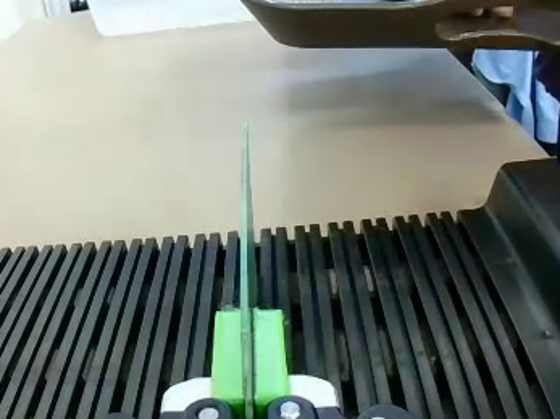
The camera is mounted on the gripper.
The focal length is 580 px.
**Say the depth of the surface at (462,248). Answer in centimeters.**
25.2 cm.

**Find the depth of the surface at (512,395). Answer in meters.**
0.179 m.

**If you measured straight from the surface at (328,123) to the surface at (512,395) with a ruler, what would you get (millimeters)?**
281 mm.

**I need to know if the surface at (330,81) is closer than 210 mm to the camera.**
No.

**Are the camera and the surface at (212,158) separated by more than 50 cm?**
No.

